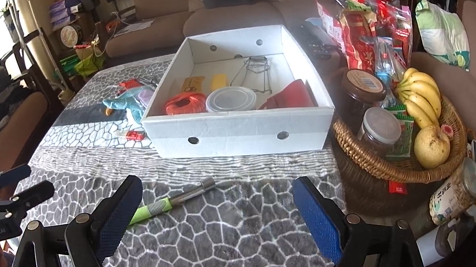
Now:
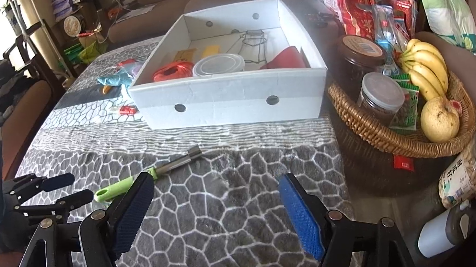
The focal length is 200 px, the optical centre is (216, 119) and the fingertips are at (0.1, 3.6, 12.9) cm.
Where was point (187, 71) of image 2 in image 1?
[200, 103]
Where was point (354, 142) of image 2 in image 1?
[353, 169]
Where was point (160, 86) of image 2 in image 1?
[175, 120]
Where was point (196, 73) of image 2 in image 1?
[210, 107]
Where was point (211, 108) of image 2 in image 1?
[224, 141]
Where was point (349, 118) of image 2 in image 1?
[351, 150]
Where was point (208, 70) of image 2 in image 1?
[221, 104]
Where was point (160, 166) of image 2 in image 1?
[174, 196]
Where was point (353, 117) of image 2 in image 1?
[354, 150]
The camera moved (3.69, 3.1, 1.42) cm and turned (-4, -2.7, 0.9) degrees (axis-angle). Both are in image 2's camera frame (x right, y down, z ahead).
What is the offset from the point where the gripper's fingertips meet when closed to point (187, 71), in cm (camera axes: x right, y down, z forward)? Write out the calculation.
In image 1: (200, 103)
Lens distortion: small
Corrected for the turn = (200, 103) rotated by (4, 2.7, -0.9) degrees = (209, 89)
Parallax in x = 209 − 187 = 22 px
Pixels from centre = 209 − 216 = -7 px
Depth = (focal length × move right − pixels from centre × move ahead) ÷ parallax = (200 × 3.69 − (-7) × 1.42) ÷ 22 = (738 − (-9.94)) ÷ 22 = 747.94 ÷ 22 = 34.0 cm
Right of the camera ≈ -5.2 cm
Down from the camera ≈ -8.5 cm
From the fingertips = (right, down, depth) − fingertips = (-5.2, -8.5, 34.0) − (0.1, 3.6, 12.9) = (-5.3, -12.1, 21.1) cm
Would closing now pinch that exact spot? no
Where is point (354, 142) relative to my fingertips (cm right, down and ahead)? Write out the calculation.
In image 1: (353, 169)
Lens distortion: too large to triangulate
Depth ≈ 26.4 cm
Right of the camera ≈ 22.1 cm
Down from the camera ≈ 3.6 cm
From the fingertips = (right, down, depth) − fingertips = (22.1, 3.6, 26.4) − (0.1, 3.6, 12.9) = (22.0, 0.0, 13.5) cm
Would closing now pinch that exact spot? no
